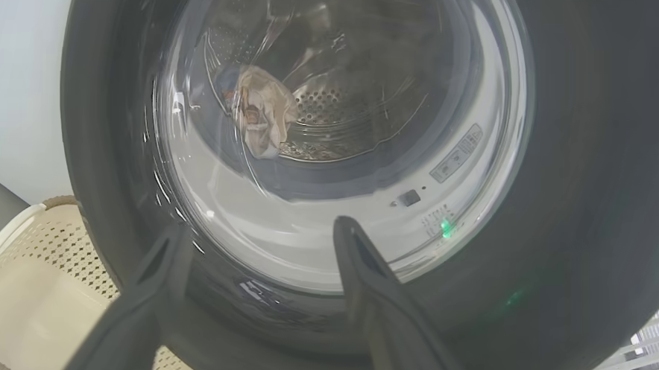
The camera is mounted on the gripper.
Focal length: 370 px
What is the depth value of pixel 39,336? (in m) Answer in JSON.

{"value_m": 0.422}

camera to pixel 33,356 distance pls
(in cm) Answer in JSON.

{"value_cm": 40.0}

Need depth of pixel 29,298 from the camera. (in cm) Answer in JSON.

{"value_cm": 43.5}

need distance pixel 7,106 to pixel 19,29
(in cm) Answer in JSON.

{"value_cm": 11.0}

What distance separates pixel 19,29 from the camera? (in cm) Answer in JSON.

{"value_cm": 36.7}

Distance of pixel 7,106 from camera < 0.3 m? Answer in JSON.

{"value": false}

